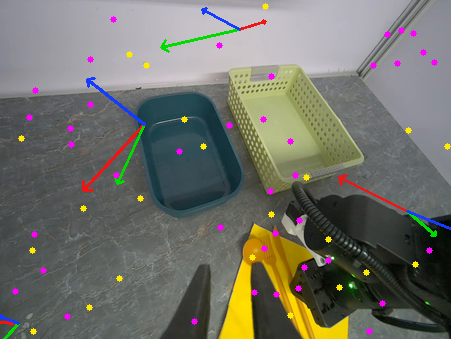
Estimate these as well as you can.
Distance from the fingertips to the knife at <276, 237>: 30.0 cm.
